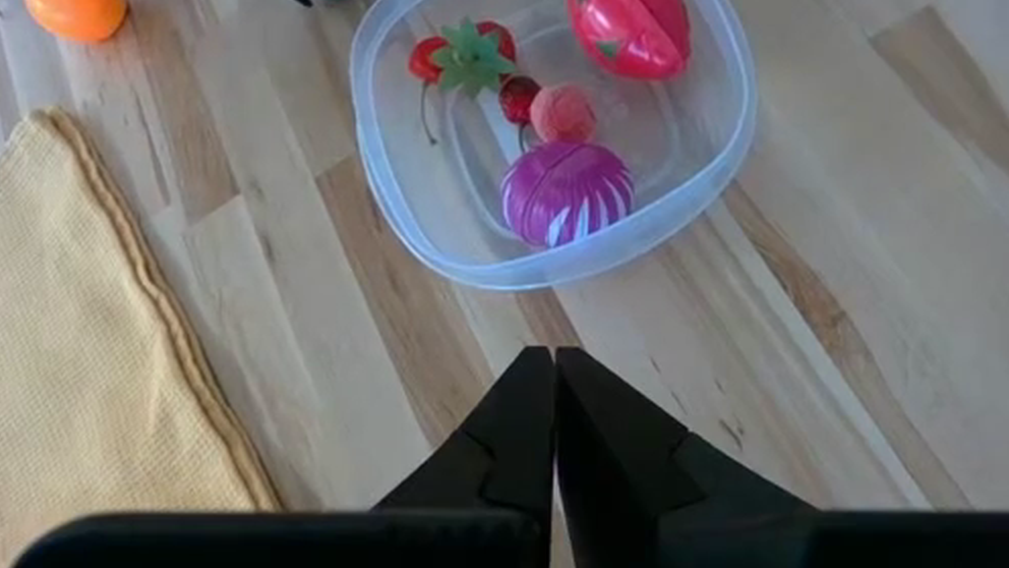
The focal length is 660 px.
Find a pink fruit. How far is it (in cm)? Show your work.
Pixel: (564, 117)
Edges: (531, 112), (592, 112)
Apparent size = 592 - 531 = 61 px
Real size ~ 2.7 cm
Depth = focal length * real size / apparent size = 660 * 2.7 / 61 = 29.2 cm
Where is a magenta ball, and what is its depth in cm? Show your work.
Pixel: (568, 186)
Edges: (505, 210), (628, 169)
Apparent size = sqrt((628 - 505)**2 + (210 - 169)**2) = 130 px
Real size ~ 5.4 cm
Depth = focal length * real size / apparent size = 660 * 5.4 / 130 = 27.4 cm
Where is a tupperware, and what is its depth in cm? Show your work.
Pixel: (676, 125)
Edges: (371, 186), (732, 6)
Apparent size = sqrt((732 - 371)**2 + (186 - 6)**2) = 403 px
Real size ~ 18.3 cm
Depth = focal length * real size / apparent size = 660 * 18.3 / 403 = 30.0 cm
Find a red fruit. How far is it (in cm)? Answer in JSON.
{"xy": [424, 68], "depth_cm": 32.2}
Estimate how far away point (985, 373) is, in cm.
23.6
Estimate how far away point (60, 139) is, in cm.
37.9
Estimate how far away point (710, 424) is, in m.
0.26
